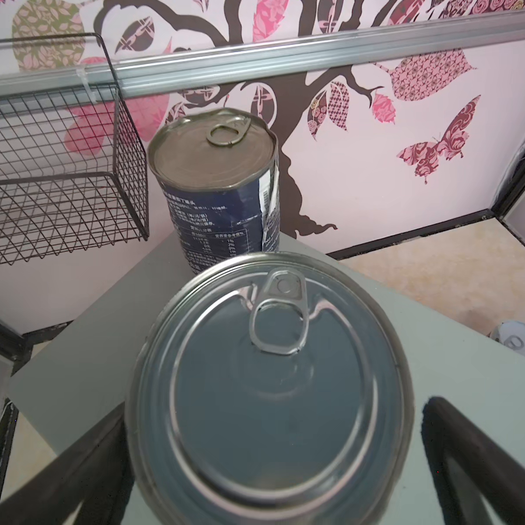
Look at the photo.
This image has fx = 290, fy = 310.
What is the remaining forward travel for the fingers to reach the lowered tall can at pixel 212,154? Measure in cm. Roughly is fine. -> 11
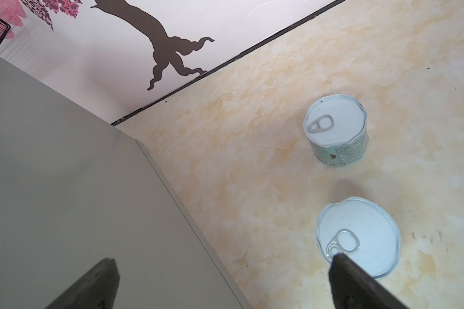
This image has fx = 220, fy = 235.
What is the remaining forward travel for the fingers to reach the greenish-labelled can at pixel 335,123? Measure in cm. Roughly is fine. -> 20
